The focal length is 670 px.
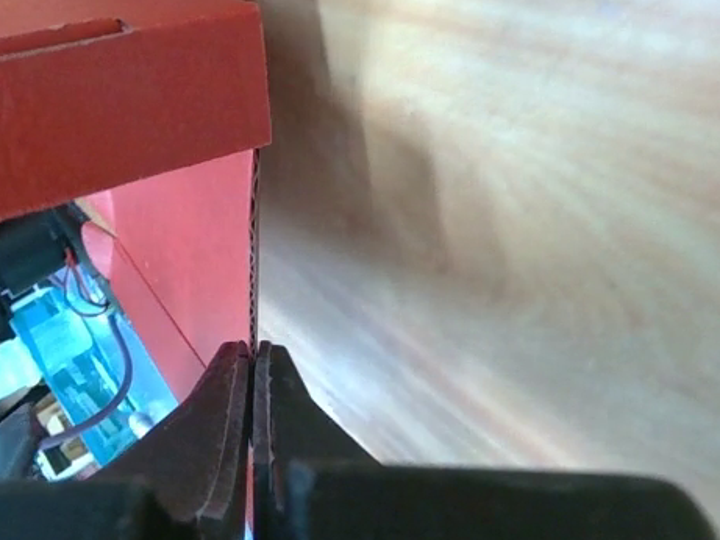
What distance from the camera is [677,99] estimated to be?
3.16 inches

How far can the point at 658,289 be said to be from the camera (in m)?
0.098

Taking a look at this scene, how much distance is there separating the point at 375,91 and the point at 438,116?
0.015m

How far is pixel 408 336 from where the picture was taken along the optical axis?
0.165 m

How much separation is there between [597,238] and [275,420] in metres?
0.052

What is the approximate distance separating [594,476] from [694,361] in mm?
72

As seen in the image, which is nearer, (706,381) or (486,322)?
(706,381)

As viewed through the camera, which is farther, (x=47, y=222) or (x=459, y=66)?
(x=47, y=222)

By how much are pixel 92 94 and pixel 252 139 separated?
31mm

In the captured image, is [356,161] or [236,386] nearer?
[236,386]

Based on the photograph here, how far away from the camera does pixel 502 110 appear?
101mm

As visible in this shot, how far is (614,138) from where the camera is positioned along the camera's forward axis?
8.9 centimetres

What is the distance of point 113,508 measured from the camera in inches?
1.26

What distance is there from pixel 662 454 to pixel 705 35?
0.070 m

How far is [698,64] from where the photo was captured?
76 millimetres

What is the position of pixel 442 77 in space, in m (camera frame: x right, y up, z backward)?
(0.012, 0.030, -0.106)

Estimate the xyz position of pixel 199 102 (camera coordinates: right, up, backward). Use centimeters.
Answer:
(-2.9, 3.0, -11.6)

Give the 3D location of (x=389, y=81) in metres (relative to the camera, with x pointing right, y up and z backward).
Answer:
(0.005, 0.032, -0.116)

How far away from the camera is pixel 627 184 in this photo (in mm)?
92

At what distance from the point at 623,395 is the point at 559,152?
0.144 feet

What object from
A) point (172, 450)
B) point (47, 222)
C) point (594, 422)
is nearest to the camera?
point (172, 450)

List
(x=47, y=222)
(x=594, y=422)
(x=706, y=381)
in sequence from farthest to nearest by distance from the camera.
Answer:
(x=47, y=222) > (x=594, y=422) > (x=706, y=381)

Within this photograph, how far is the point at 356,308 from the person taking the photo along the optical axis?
0.179 meters
